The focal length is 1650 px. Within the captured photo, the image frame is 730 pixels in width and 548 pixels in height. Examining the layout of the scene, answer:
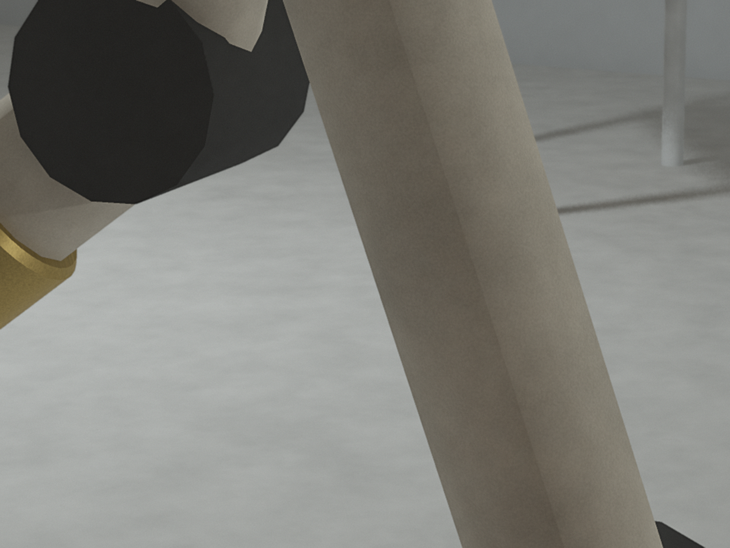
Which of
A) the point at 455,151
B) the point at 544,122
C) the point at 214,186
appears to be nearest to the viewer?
the point at 455,151

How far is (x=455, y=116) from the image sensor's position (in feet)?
1.490

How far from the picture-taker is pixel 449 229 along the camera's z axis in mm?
457

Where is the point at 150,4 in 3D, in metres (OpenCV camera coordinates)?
(-0.068, -0.085, 0.521)

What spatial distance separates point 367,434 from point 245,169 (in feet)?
3.629

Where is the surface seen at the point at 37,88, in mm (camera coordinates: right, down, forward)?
(-107, -61, 542)

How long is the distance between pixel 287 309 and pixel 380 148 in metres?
1.027

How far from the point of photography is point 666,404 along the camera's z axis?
1193 mm

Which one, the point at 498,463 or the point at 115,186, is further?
the point at 115,186

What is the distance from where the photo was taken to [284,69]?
22.47 inches

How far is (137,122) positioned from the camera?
532mm

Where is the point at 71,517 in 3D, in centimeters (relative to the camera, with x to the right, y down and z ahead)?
(-17.8, 14.8, 100.2)

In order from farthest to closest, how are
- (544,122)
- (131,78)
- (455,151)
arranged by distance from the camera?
(544,122) > (131,78) > (455,151)

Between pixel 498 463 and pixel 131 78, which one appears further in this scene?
pixel 131 78

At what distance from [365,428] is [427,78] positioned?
720 millimetres

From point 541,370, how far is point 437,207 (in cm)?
5.4

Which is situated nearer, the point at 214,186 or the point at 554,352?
the point at 554,352

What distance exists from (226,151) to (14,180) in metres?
0.072

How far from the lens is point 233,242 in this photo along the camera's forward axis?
5.774 ft

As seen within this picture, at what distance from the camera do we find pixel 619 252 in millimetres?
1676

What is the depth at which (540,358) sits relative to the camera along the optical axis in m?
0.462

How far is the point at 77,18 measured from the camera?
53.1 centimetres

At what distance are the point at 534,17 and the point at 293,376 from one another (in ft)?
7.108
